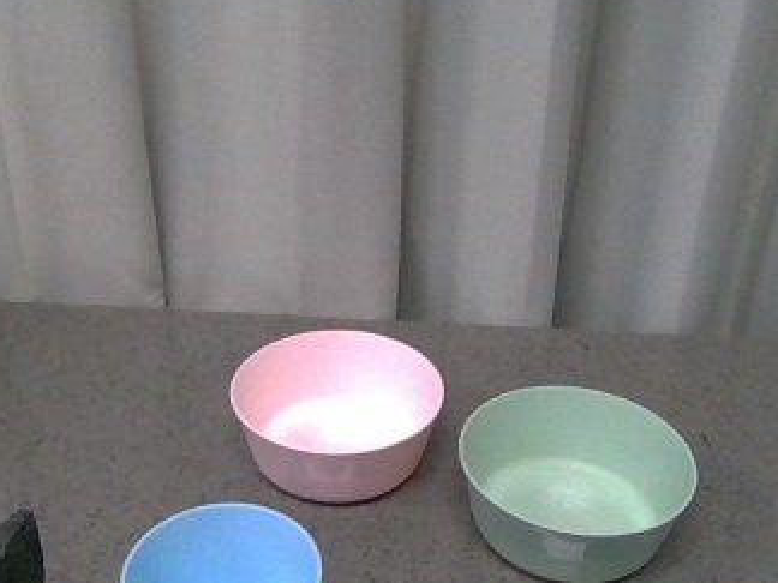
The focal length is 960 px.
The width of the pink bowl is 11.1 cm.
Taking depth into account, the outer cup at 222,581 and the pink bowl at 339,409 are 19.2 cm apart.
Weighing the pink bowl against the outer cup at 222,581 for camera distance, the nearer is the outer cup.
